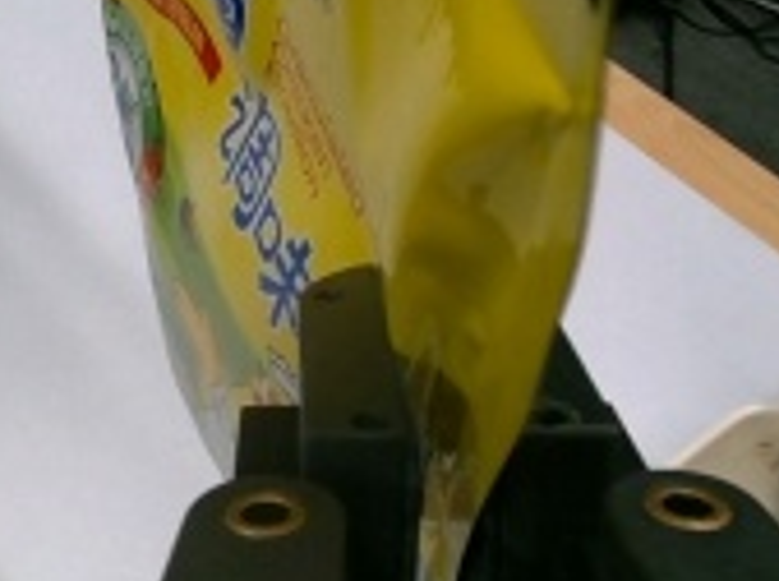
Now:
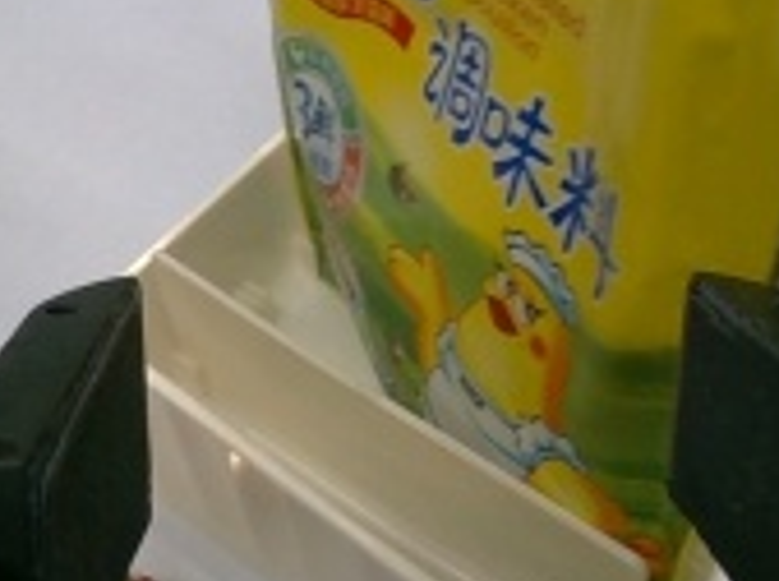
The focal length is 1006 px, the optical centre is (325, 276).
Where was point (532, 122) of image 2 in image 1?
moved
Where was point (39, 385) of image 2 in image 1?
on the gripper
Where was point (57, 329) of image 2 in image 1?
on the gripper
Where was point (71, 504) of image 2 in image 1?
on the gripper
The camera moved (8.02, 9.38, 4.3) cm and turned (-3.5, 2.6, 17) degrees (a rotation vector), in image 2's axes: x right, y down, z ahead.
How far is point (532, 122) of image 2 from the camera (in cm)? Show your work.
Same point in image 1: it moved, so can't triangulate
Depth: about 14.7 cm
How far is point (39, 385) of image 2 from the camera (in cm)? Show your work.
Same point in image 1: it moves with the camera, so can't triangulate
Depth: about 8.0 cm
